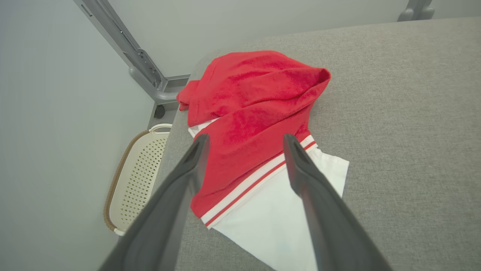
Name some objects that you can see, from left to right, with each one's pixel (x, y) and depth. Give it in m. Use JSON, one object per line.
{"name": "white plastic basket", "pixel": [132, 185], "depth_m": 0.554}
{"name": "red and white cloth", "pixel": [246, 103], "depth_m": 0.253}

